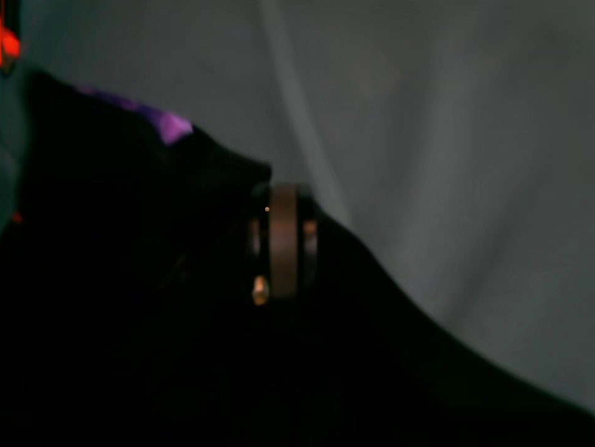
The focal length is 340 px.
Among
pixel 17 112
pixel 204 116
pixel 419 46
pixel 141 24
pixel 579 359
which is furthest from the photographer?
pixel 17 112

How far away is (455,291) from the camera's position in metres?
0.139

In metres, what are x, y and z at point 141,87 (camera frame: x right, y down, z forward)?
(-0.110, -0.095, 0.235)

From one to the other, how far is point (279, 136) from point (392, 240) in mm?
80

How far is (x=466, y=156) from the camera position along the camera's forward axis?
0.476ft

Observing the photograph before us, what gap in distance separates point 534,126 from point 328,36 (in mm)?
107

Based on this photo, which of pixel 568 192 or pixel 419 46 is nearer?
pixel 568 192

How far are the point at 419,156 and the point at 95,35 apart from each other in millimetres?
288

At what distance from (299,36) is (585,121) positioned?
0.137 meters

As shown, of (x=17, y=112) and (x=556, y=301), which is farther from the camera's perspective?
(x=17, y=112)

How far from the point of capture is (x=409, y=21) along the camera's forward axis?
0.163m

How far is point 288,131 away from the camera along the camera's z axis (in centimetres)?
18.0

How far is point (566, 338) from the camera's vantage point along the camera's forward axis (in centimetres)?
12.4

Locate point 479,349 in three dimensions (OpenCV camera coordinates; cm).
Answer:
(7.1, 4.9, 13.3)

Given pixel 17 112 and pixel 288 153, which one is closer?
pixel 288 153

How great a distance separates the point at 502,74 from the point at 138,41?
242 millimetres

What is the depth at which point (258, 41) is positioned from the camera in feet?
0.646

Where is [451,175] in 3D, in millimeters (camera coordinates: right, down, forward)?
(66, -20, 146)

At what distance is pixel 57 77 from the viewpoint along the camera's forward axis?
0.292 metres

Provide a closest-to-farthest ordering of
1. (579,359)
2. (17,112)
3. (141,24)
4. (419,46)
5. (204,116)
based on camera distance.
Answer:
1. (579,359)
2. (419,46)
3. (204,116)
4. (141,24)
5. (17,112)

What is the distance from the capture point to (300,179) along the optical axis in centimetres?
17.3

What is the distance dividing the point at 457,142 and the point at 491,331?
0.078m

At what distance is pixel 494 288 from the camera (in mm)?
135
